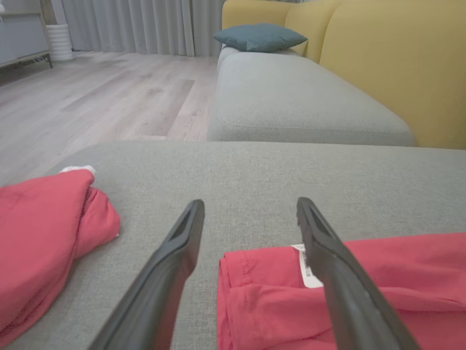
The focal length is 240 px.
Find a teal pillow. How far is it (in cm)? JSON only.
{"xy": [257, 38], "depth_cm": 146.9}
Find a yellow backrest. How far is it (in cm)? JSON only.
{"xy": [453, 60], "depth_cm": 56.6}
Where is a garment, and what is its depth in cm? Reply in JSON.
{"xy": [17, 231], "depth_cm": 18.4}
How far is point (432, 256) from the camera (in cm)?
20.4
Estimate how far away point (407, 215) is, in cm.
26.7
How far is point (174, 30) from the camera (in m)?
3.138
